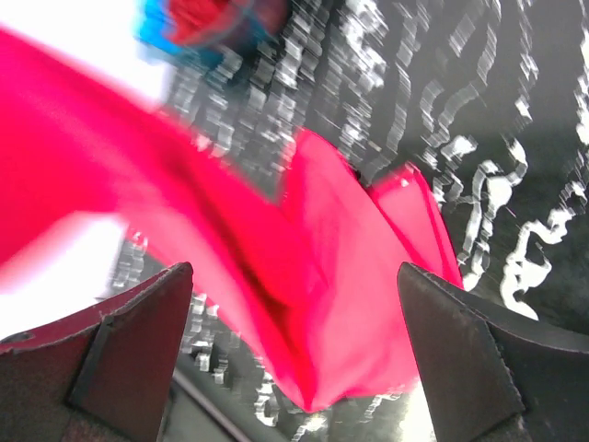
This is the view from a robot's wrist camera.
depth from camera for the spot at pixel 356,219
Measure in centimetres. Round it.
Approximately 34 cm

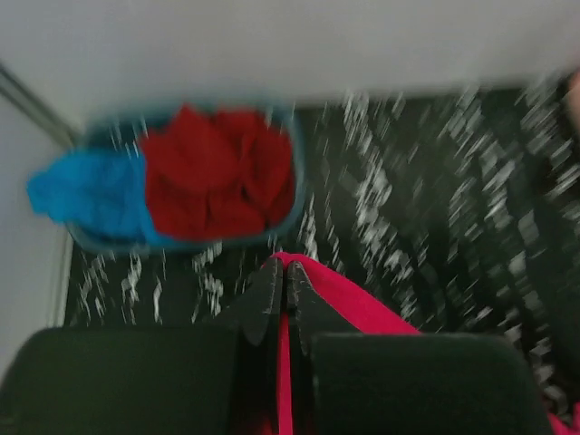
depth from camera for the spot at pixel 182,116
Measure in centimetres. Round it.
Approximately 61 cm

